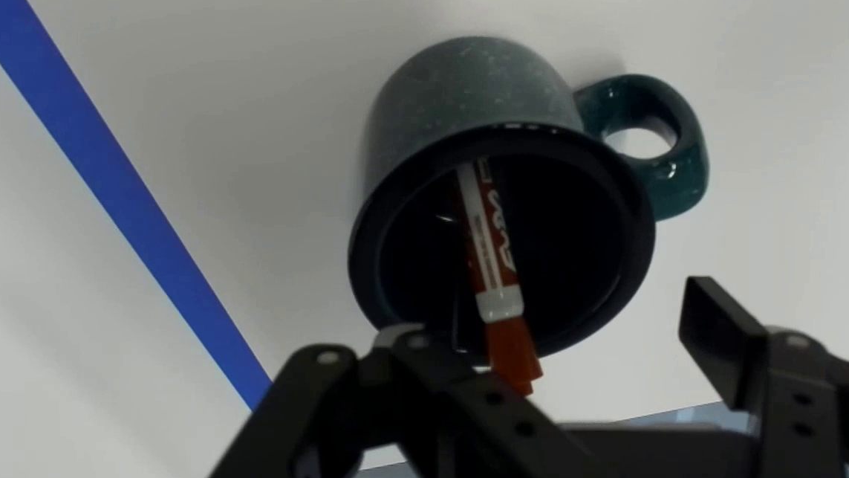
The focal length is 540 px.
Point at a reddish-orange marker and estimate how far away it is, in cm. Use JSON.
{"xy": [497, 271], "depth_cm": 19.4}
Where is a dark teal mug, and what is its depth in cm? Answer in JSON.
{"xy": [472, 85], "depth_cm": 17.8}
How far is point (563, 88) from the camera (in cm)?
20.6
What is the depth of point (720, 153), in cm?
26.8
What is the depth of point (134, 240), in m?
0.263
